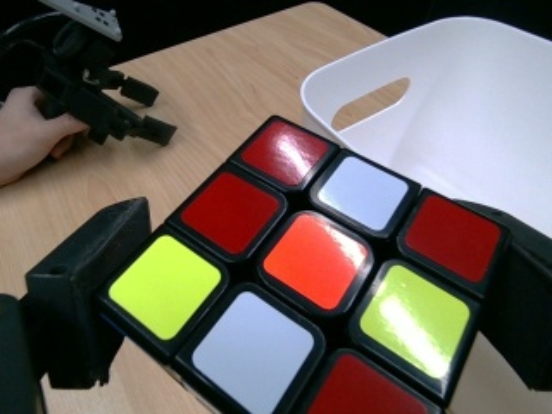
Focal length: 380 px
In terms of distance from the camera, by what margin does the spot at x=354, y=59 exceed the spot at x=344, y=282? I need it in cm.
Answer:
18.0 cm.
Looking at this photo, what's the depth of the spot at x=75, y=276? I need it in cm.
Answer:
6.3 cm.
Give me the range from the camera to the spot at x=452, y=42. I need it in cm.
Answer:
29.1 cm.
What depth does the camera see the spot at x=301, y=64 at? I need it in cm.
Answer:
51.6 cm.
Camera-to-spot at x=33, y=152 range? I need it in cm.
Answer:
35.0 cm.
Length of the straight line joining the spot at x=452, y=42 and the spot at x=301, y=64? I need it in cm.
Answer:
25.7 cm.
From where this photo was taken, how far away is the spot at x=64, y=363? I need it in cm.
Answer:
6.8 cm.
